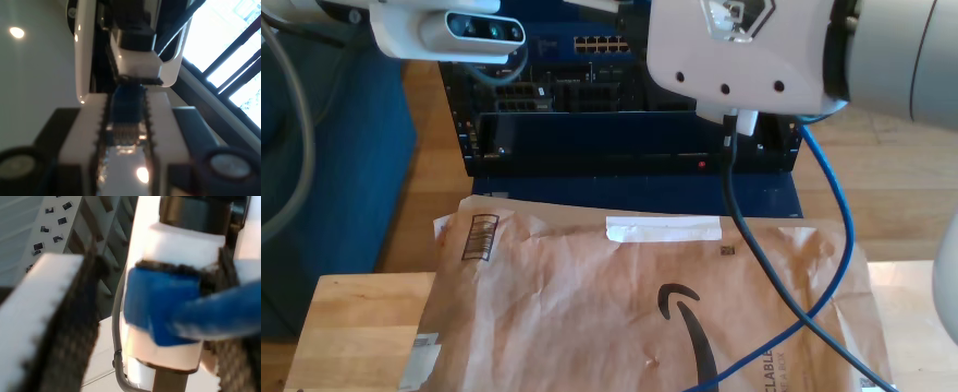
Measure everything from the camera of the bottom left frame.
Prompt: is point column 15, row 231 closer than 6m to the camera
Response: Yes.

Prompt: is the camera less than 2.4m away from point column 24, row 197
Response: No.

Prompt: How far back from the lens is point column 22, row 224?
Response: 3.44m.

Prompt: Point column 64, row 209 — depth?
Response: 3.34m.

Prompt: Now find how far point column 64, row 209 is from point column 15, row 231.
Response: 0.38m.

Prompt: Tell me the distance from the viewpoint to point column 100, row 223.
Response: 4.07m.

Prompt: Distance, point column 24, row 197 to point column 100, row 223?
Response: 0.77m.

